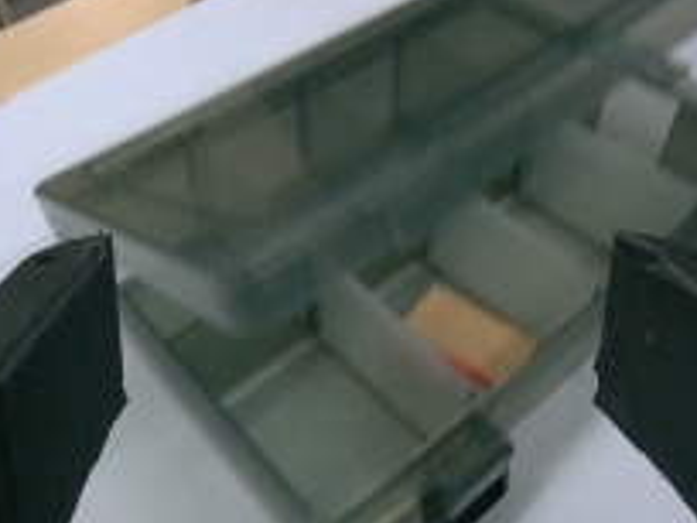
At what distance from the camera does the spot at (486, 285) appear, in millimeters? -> The spot at (486, 285) sits about 234 mm away.
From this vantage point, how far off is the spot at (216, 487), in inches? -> About 8 in from the camera.
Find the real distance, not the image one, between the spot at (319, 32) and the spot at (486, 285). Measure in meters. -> About 0.19 m.
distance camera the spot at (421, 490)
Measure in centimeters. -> It's 17 cm away.
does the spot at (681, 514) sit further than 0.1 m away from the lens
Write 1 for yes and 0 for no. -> 1
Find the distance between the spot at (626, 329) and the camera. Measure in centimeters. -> Its depth is about 10 cm.
